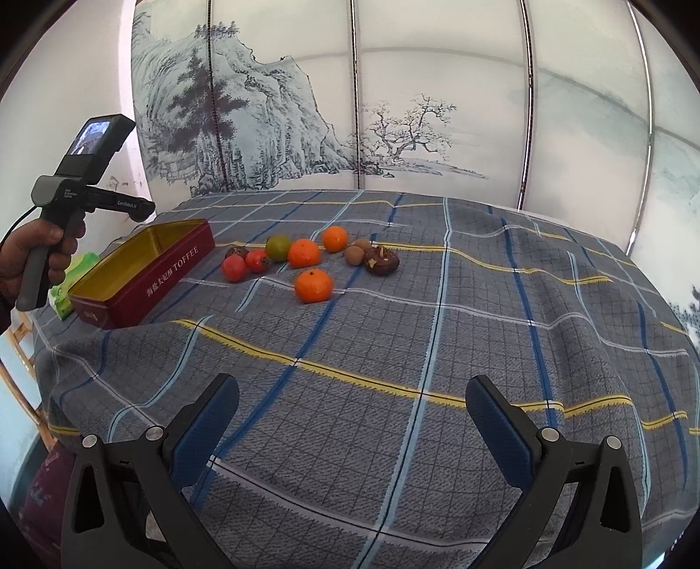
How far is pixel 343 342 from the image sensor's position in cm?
23.0

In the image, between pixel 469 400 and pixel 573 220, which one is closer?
pixel 469 400

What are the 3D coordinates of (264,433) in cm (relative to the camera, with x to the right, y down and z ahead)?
(-5.7, 9.1, 15.5)

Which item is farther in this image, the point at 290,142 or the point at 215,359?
the point at 290,142

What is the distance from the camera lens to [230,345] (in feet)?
0.736

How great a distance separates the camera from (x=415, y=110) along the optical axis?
1.968 feet

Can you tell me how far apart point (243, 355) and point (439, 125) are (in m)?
0.731

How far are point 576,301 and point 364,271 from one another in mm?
271

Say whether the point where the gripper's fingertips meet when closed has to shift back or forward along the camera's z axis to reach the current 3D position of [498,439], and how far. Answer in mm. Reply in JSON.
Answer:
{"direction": "back", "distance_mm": 59}

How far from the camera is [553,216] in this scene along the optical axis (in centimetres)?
60.9

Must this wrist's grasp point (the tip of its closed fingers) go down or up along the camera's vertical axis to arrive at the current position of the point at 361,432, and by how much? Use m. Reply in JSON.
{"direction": "down", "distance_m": 0.054}

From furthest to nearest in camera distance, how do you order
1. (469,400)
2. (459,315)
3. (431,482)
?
(459,315) > (431,482) > (469,400)

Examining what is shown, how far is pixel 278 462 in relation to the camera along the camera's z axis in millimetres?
139

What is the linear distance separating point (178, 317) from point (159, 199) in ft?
3.474

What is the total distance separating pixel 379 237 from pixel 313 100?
1.949 ft

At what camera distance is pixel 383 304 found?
0.271 m

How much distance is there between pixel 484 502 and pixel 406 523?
1.94 inches

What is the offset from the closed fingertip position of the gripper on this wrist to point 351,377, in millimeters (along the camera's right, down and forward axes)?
(-1, 26, 71)

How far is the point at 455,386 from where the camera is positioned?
0.189 meters

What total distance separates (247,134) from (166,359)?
0.817m

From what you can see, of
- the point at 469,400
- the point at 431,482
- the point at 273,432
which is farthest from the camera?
the point at 273,432

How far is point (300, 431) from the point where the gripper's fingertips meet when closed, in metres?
0.071

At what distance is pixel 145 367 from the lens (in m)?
0.199

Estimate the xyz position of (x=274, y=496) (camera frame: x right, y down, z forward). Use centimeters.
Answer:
(-4.5, 11.7, 12.1)

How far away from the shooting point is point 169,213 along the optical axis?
2.178ft

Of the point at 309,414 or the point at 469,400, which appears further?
the point at 309,414

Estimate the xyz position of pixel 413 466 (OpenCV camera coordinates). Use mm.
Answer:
(39, 106, 141)
